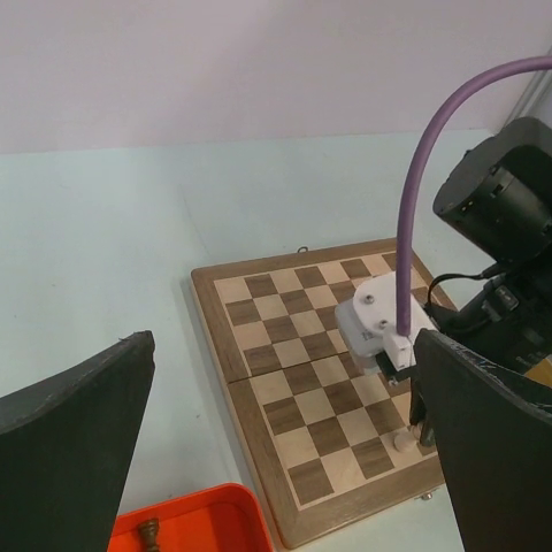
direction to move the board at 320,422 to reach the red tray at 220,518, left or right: left
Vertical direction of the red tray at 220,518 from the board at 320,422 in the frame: down
